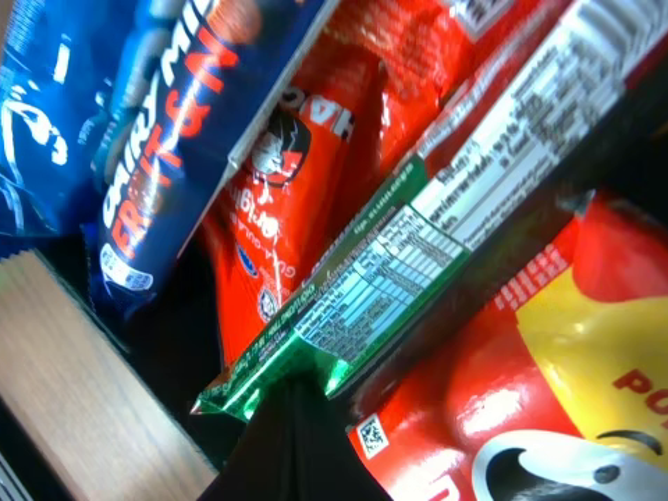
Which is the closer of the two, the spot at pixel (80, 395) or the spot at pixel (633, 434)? the spot at pixel (633, 434)
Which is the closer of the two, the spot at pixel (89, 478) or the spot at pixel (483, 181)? the spot at pixel (483, 181)
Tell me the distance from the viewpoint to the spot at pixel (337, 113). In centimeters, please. 8.8 centimeters
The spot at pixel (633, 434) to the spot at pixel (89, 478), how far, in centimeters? 33.0 centimeters
